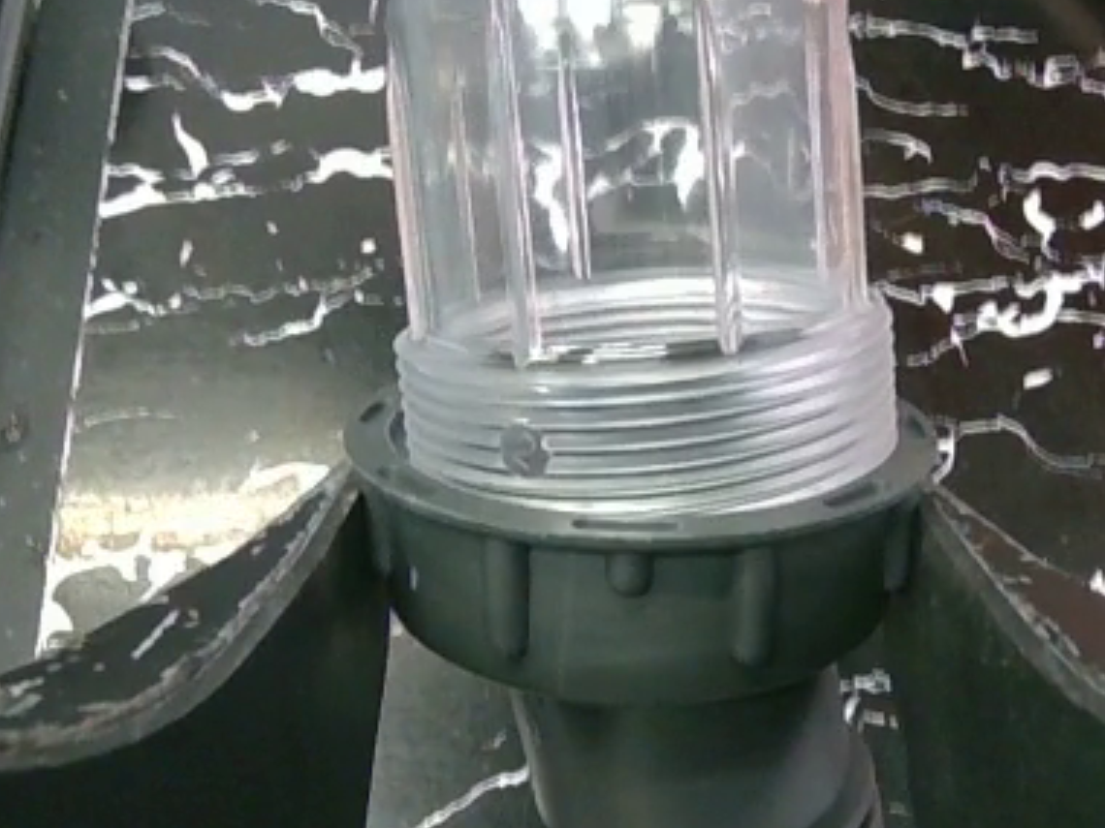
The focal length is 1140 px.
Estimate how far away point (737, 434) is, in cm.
10.8
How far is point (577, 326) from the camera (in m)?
0.12
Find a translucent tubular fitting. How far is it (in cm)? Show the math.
Pixel: (647, 338)
Edges: (393, 94), (851, 56)
Size in the image = √((851 − 393)² + (94 − 56)²) = 460 px
True size ≈ 4.8 cm
Distance = focal length × true size ÷ size in the image = 1140 × 4.8 ÷ 460 = 11.9 cm
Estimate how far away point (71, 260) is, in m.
0.36
